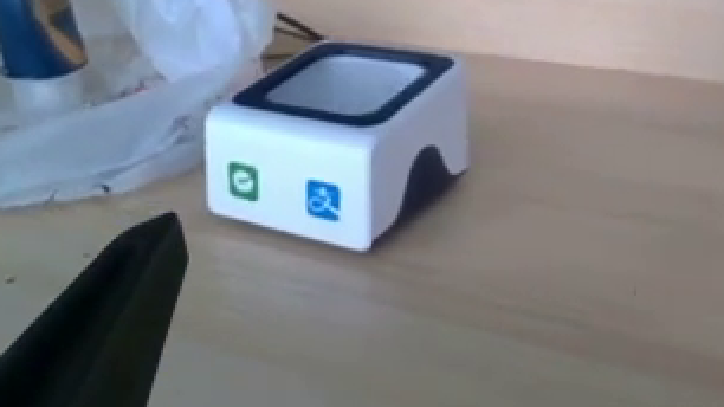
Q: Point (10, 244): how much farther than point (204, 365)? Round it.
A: 4 inches
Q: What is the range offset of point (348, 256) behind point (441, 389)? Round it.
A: 4 inches
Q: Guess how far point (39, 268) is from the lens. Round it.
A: 14 inches
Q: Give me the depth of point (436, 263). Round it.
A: 14 inches
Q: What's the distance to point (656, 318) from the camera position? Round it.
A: 12 inches
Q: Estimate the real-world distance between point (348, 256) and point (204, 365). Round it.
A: 4 inches
